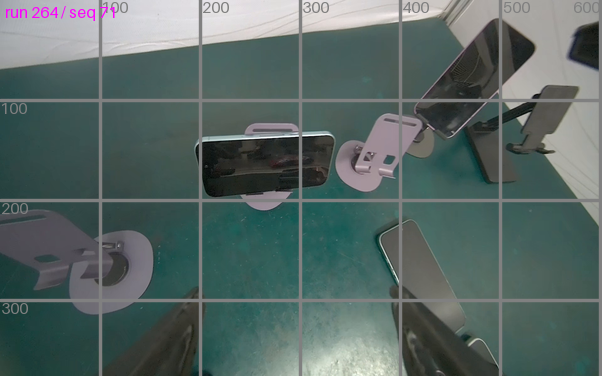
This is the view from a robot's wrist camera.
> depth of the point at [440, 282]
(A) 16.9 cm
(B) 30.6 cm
(B) 30.6 cm
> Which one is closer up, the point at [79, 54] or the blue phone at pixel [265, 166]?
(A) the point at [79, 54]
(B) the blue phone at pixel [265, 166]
(B) the blue phone at pixel [265, 166]
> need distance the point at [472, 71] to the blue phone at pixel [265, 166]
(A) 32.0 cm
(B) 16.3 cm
(A) 32.0 cm
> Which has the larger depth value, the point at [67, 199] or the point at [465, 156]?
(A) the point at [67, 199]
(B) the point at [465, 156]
(B) the point at [465, 156]
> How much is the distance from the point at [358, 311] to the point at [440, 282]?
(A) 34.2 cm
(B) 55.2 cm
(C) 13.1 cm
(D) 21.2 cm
(C) 13.1 cm
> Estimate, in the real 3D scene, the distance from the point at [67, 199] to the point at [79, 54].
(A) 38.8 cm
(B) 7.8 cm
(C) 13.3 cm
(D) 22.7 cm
(D) 22.7 cm
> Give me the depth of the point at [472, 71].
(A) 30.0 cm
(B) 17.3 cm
(A) 30.0 cm
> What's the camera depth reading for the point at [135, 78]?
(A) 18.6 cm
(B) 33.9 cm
(B) 33.9 cm
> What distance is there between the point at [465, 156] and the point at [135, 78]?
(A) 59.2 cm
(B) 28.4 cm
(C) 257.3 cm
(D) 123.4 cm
(A) 59.2 cm
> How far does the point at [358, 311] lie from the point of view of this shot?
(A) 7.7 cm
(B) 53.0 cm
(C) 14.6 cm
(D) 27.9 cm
(D) 27.9 cm
